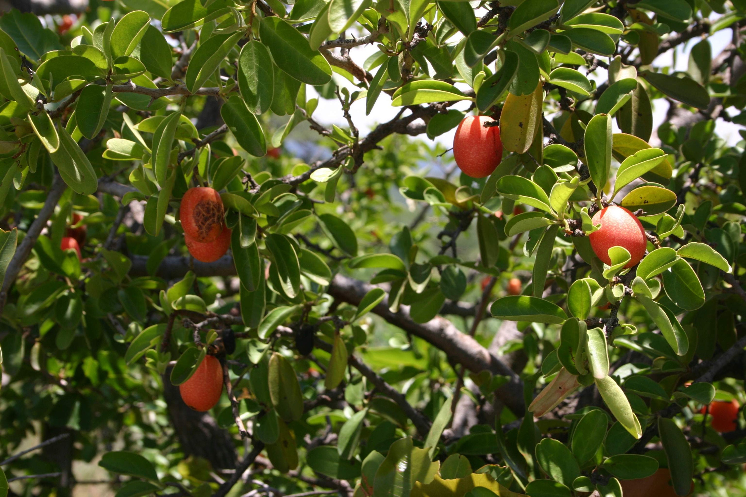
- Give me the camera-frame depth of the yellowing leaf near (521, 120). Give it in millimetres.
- about 386 mm
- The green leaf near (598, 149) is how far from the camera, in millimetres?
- about 371 mm
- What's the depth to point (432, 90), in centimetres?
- about 40.6 cm
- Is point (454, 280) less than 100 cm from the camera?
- yes
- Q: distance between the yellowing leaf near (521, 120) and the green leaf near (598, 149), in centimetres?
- about 4.3 cm
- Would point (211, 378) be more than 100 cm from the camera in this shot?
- no
